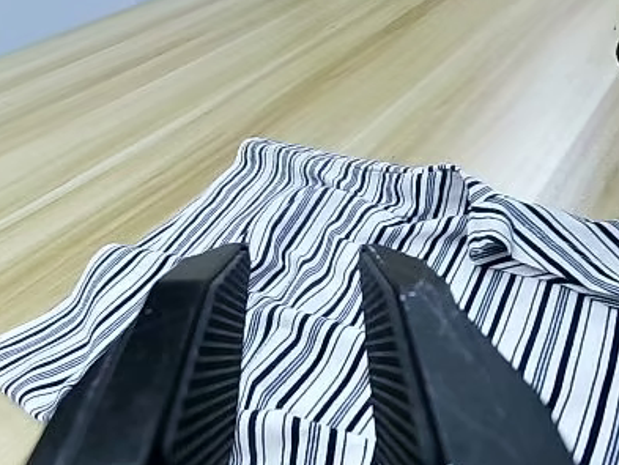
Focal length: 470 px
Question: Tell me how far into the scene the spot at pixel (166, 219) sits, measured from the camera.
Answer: 38cm

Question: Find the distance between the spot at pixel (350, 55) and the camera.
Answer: 59cm

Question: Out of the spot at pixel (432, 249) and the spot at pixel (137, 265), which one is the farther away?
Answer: The spot at pixel (137, 265)

